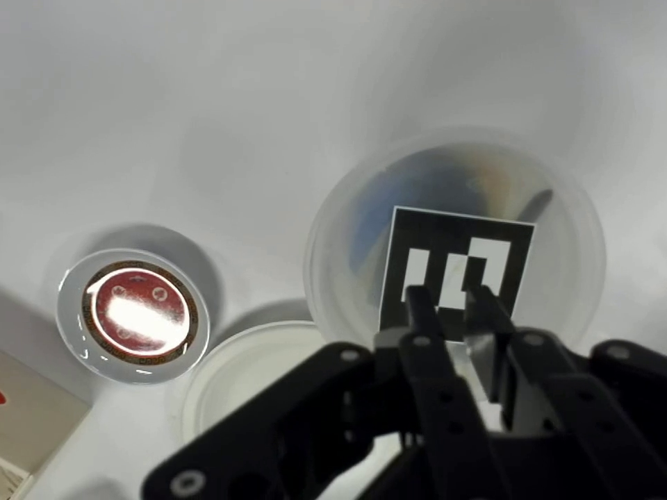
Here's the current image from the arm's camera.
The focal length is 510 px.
### What's the distance to the surface at column 19, row 344 from the camera position?
A) 13 inches B) 7 inches C) 21 inches D) 35 inches
A

### What distance is there between the surface at column 83, row 223 and the surface at column 295, row 169?
A) 5 inches B) 13 inches C) 8 inches D) 21 inches
A

### Could you work out the distance between the surface at column 11, row 165 and the surface at column 19, row 344?
A) 2 inches B) 4 inches
B

### Say how far the surface at column 660, row 367 is from the surface at column 627, row 238.
A) 8 inches B) 4 inches
A

### Give me the range from the camera to the surface at column 83, row 223.
A) 25 inches B) 52 inches C) 12 inches
C

### Give me the range from the camera to the surface at column 11, row 165.
A) 19 inches B) 11 inches
B

### Is the surface at column 7, row 169 nearer than 5 inches to the camera or not?
A) Yes B) No
B

### What is the distance between the camera and the surface at column 295, row 169?
A) 11 inches B) 21 inches
A

